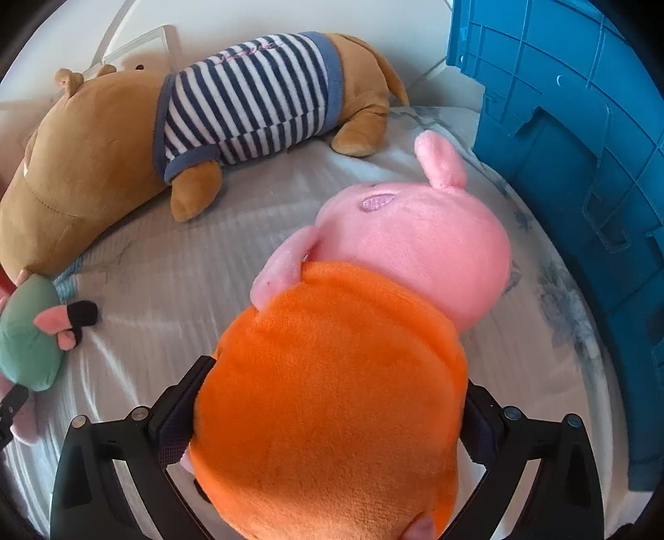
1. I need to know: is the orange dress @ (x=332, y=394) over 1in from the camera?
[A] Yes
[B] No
[A] Yes
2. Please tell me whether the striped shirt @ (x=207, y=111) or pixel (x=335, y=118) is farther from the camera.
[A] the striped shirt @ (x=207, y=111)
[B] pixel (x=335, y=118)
[B] pixel (x=335, y=118)
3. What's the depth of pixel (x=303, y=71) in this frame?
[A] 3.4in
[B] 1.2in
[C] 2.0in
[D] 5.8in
[D] 5.8in
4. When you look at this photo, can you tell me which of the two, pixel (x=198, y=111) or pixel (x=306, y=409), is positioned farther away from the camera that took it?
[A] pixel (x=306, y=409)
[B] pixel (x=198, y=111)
[B] pixel (x=198, y=111)
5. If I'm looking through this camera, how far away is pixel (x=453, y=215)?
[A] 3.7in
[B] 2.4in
[A] 3.7in
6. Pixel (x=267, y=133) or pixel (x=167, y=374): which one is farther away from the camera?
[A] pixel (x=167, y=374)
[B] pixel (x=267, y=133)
[B] pixel (x=267, y=133)
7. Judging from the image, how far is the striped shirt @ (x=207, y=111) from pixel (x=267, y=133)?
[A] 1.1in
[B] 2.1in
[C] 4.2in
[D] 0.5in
[B] 2.1in
